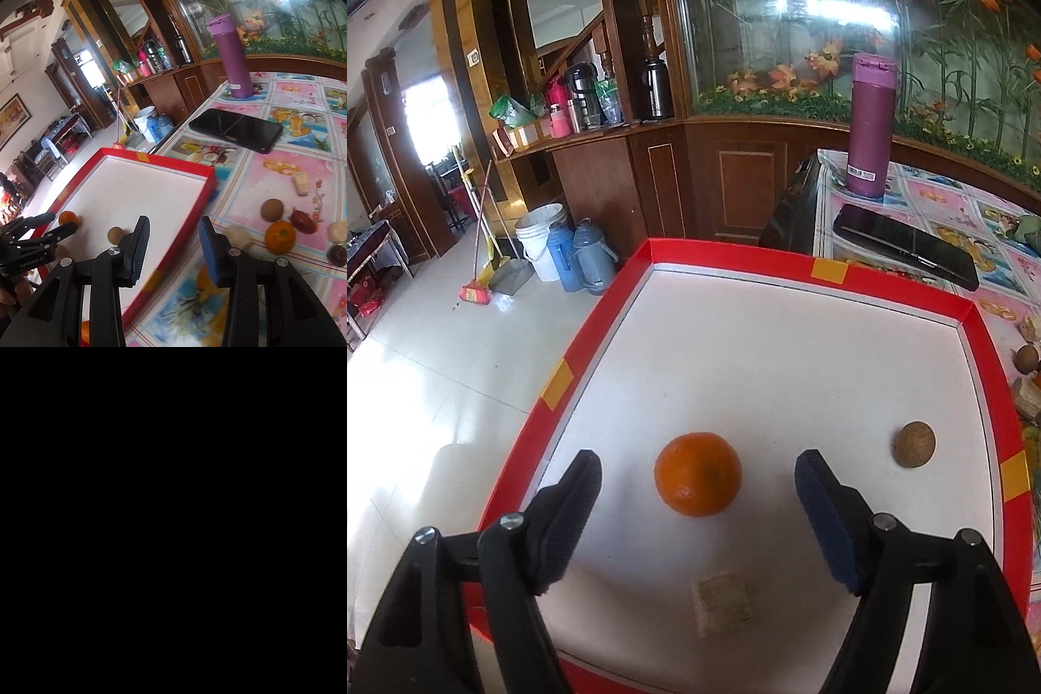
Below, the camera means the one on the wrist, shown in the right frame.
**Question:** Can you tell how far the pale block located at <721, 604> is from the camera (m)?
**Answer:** I'd say 0.088 m.

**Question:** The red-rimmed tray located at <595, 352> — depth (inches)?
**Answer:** Estimated at 7.4 in.

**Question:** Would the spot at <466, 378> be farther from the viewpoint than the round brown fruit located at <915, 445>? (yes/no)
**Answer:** yes

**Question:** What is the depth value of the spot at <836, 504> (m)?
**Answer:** Estimated at 0.077 m.

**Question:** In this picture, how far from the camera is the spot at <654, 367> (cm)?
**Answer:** Roughly 18.8 cm.

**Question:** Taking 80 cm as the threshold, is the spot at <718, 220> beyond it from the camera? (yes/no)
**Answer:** yes

